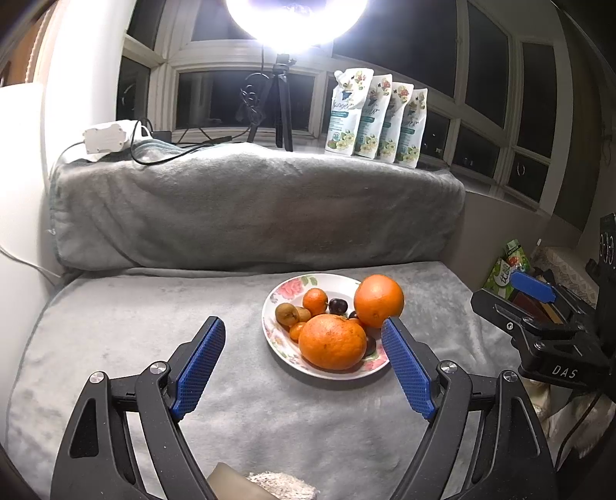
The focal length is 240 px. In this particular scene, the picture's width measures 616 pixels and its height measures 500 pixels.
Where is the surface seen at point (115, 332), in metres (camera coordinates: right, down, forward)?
(-0.257, 0.106, 0.236)

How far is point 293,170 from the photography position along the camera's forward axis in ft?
1.072

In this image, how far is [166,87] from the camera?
2.302 ft

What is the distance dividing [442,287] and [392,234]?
14.8 centimetres

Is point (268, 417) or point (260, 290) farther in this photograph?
point (260, 290)

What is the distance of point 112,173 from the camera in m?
0.260

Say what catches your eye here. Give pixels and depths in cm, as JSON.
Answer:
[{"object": "mandarin", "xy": [315, 301], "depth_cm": 30.8}, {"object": "dark grape", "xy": [338, 305], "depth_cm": 31.9}, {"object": "grey blanket", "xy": [127, 319], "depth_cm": 26.2}, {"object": "smoother orange", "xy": [379, 300], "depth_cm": 25.8}, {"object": "rough-skinned orange", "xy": [332, 342], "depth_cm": 21.5}]

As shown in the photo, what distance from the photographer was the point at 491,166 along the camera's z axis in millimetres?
1343

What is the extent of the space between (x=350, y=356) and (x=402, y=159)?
1.774 feet

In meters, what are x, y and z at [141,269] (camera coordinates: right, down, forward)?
(-0.285, 0.024, 0.346)

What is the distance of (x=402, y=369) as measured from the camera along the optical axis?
0.288 feet

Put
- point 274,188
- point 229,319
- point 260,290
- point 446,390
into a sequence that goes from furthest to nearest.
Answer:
1. point 260,290
2. point 274,188
3. point 229,319
4. point 446,390

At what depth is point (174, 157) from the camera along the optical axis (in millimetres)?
286

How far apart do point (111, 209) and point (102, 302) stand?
150mm

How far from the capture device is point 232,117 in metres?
0.941

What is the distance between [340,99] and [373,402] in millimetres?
601

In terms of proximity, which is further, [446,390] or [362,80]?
[362,80]

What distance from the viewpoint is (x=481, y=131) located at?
113.4 cm
